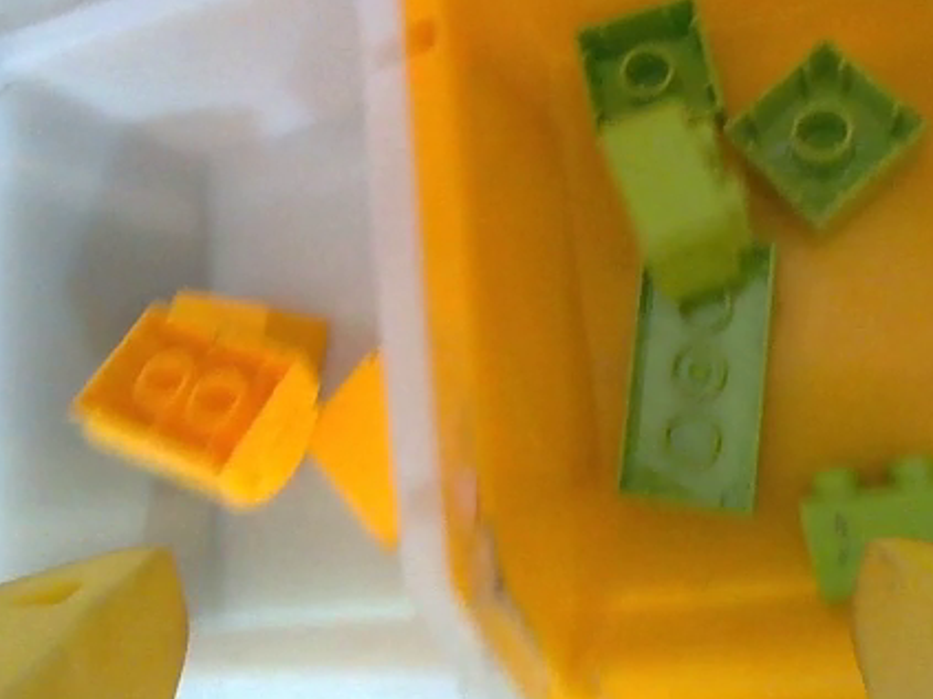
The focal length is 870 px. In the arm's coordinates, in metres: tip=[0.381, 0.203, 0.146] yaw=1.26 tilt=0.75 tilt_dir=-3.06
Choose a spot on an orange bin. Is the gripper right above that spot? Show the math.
Orange bin: pixel (446, 173)
Where the gripper would land: (693, 517)
Gap right in the image ~ -0.031 m
Gap up in the image ~ 0.067 m
Image right, in the arm's axes = (cos(yaw), sin(yaw)) = (cos(1.26), sin(1.26)) = (0.306, 0.952)
Image up, in the arm's axes = (-sin(yaw), cos(yaw)) = (-0.952, 0.306)
Move = gap right * image right + gap up * image up = -0.031 * (0.306, 0.952) + 0.067 * (-0.952, 0.306) = (-0.073, -0.009) m
New position = tip + move = (0.381, 0.203) + (-0.073, -0.009) = (0.308, 0.194) m
Length of the move = sqrt((-0.073)**2 + (-0.009)**2) = 0.074 m
Lined up (within 0.02 m)? 0.074 >= 0.02, so no
